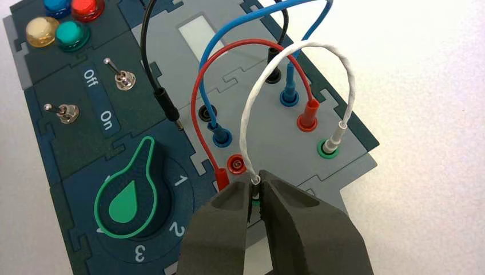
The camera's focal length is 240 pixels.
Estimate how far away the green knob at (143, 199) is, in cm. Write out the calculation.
True size ≈ 4.2 cm
Opposite edges: (114, 173), (165, 218)
Apparent size = √((165 - 114)² + (218 - 173)²) = 68 px
Depth = focal length × true size / apparent size = 240 × 4.2 / 68 = 14.8 cm
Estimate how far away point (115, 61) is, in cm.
20.5
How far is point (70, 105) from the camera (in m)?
0.198
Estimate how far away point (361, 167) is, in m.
0.152
